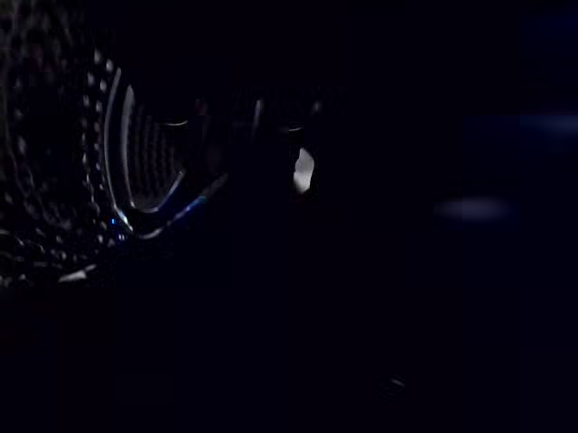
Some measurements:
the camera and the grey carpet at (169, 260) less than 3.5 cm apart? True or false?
The camera can't see the grey carpet from here.

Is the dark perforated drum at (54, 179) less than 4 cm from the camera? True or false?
False

